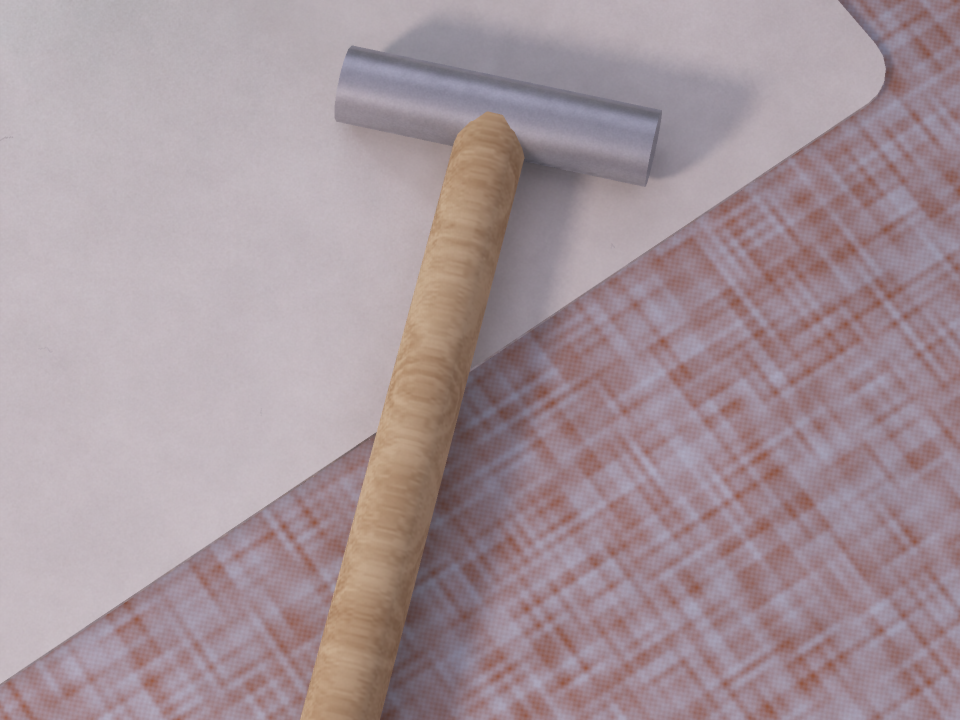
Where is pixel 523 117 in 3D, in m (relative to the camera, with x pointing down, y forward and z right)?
(-0.083, 1.146, 0.015)

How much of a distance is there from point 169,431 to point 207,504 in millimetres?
29

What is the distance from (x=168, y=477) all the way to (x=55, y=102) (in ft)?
0.483

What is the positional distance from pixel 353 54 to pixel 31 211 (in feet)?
0.407

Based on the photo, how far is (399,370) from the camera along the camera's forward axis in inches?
43.92

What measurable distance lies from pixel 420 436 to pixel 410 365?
0.026 meters

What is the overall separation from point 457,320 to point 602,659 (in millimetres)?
123

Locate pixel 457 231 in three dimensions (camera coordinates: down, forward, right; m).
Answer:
(-0.043, 1.130, -0.008)

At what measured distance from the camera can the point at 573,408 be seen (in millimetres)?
1135

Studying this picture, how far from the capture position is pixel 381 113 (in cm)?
115.3

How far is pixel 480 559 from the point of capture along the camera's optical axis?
1115 mm

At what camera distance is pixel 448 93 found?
1.148 meters

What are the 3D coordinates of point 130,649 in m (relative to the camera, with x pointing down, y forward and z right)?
(0.095, 1.104, -0.115)

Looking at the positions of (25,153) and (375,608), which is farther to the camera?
(25,153)

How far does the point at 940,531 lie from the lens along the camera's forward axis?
1.117 meters

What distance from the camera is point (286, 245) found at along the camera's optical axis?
1.156 metres

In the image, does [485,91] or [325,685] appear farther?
[485,91]

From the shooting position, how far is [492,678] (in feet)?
3.606

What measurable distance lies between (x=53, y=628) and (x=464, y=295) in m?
0.175

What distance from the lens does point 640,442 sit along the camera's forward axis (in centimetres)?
113.0
